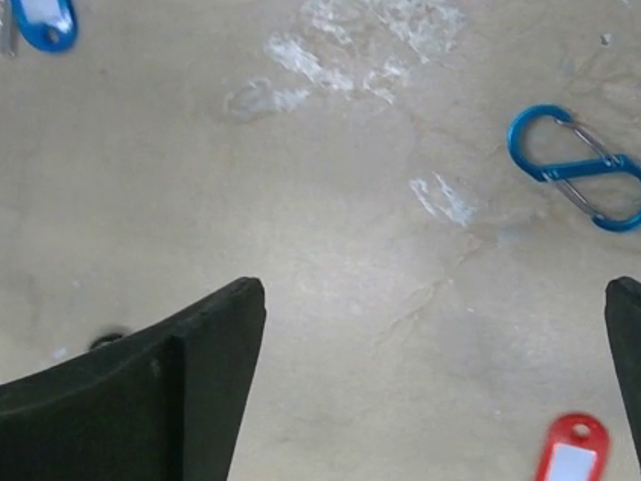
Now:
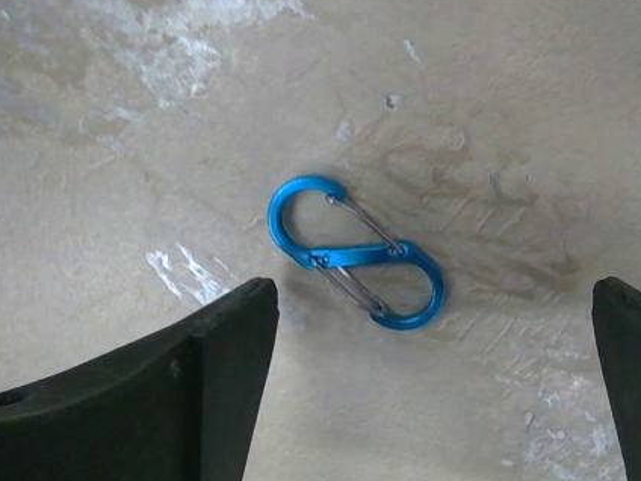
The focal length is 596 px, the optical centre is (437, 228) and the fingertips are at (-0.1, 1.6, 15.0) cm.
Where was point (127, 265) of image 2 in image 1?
[395, 191]
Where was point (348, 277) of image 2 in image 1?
[572, 189]
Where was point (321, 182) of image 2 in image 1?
[548, 111]
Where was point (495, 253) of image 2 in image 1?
out of view
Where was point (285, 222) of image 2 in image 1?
[521, 145]
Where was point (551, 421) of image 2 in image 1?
out of view
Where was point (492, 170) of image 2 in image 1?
out of view
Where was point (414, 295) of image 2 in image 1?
[629, 203]
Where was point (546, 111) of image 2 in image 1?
out of view
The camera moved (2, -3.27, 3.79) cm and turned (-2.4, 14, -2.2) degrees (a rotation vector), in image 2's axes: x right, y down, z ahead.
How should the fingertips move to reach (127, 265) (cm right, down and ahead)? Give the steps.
Match in image 1: (395, 191)
Lens distortion: small
Without the rotation = (395, 191) rotated by (2.4, -14, 2.2) degrees = (245, 159)
Shift in x = 245 - 127 = 118 px
Pixels from centre = 245 - 437 = -192 px
Depth = (focal length * move right - pixels from centre * move ahead) / shift = (596 * 2 - (-192) * 3.79) / 118 = (1192 - (-727.68)) / 118 = 1919.68 / 118 = 16.3 cm
Right of the camera = (x - centre x) * depth / focal length = (127 - 437) * 16.3 / 596 = -8.5 cm
Down from the camera = (y - centre y) * depth / focal length = (265 - 228) * 16.3 / 596 = 1.0 cm
From the fingertips = (right, down, depth) - fingertips = (-8.5, 1.0, 16.3) - (-0.1, 1.6, 15.0) = (-8.4, -0.6, 1.3) cm
Between the fingers? no
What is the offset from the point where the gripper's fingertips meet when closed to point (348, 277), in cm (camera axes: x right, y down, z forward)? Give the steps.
Match in image 1: (572, 189)
Lens distortion: small
Without the rotation = (572, 189) rotated by (2.4, -14, 2.2) degrees = (426, 167)
Shift in y = 167 - 277 = -110 px
Pixels from centre = 167 - 228 = -61 px
Depth = (focal length * move down - pixels from centre * move ahead) / shift = (596 * (-3.27) - (-61) * 3.79) / (-110) = (-1948.92 - (-231.19)) / (-110) = -1717.73 / (-110) = 15.6 cm
Right of the camera = (x - centre x) * depth / focal length = (348 - 437) * 15.6 / 596 = -2.3 cm
Down from the camera = (y - centre y) * depth / focal length = (277 - 228) * 15.6 / 596 = 1.3 cm
From the fingertips = (right, down, depth) - fingertips = (-2.3, 1.3, 15.6) - (-0.1, 1.6, 15.0) = (-2.2, -0.3, 0.6) cm
Between the fingers? maybe
